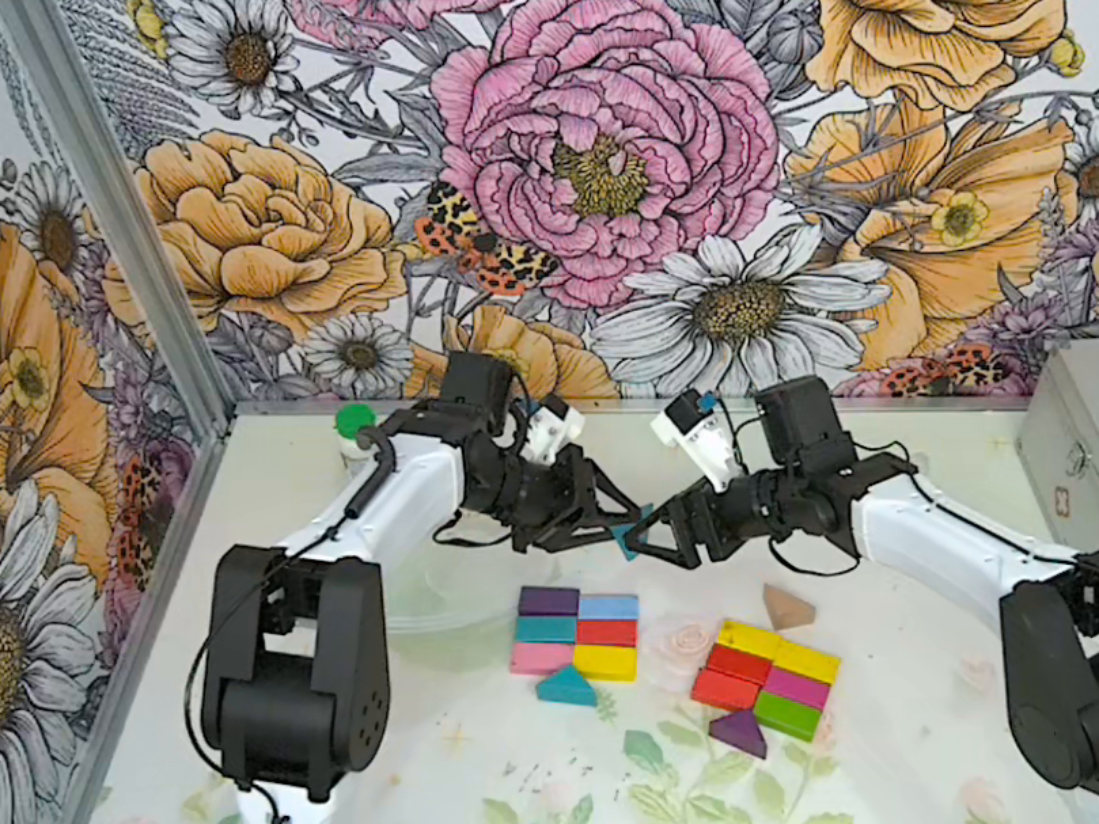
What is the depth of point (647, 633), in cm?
104.0
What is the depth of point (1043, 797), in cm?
93.1
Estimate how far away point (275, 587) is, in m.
0.618
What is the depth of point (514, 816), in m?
0.916
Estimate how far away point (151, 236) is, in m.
1.080
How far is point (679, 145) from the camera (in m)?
1.019
